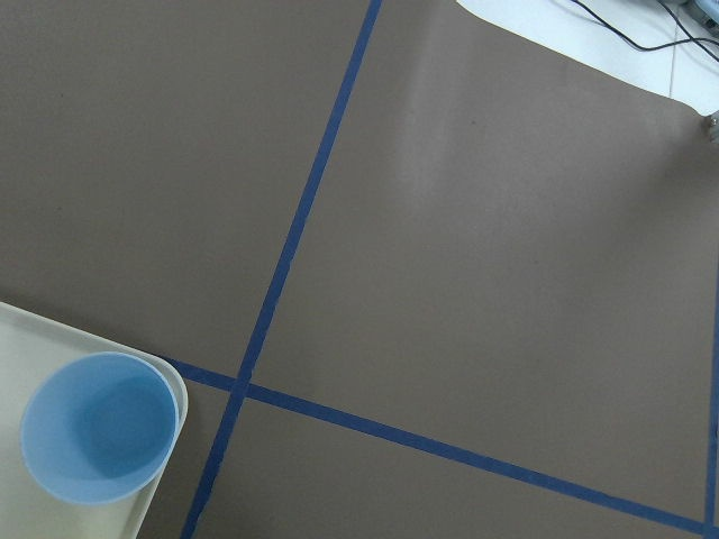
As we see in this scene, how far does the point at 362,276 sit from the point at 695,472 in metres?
0.33

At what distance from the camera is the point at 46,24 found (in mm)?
408

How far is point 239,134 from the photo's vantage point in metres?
0.42

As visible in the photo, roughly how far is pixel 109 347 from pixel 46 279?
66 millimetres

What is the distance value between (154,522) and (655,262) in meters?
0.47

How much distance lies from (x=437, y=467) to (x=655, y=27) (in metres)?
0.68

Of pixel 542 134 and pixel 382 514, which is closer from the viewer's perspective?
pixel 382 514

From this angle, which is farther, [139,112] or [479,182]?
[479,182]

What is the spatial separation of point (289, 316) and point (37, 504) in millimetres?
199

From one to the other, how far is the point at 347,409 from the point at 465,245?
169 millimetres

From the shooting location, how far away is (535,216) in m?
0.47

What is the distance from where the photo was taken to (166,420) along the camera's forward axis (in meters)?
0.35

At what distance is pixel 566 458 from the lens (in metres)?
0.42

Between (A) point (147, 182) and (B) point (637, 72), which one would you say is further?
(B) point (637, 72)

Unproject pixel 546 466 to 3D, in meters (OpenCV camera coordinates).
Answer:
(0.147, 0.153, 0.411)

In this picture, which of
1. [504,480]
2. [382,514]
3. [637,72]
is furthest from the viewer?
[637,72]

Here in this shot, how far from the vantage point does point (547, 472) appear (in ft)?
1.34

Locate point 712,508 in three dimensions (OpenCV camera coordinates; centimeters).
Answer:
(29.6, 19.8, 43.4)

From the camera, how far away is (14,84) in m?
0.39

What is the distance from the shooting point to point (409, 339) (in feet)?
1.35

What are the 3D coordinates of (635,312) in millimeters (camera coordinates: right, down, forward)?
(245, 36, 465)

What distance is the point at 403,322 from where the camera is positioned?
413mm

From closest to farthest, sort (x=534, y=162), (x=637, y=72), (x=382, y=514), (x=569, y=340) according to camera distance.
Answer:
(x=382, y=514)
(x=569, y=340)
(x=534, y=162)
(x=637, y=72)
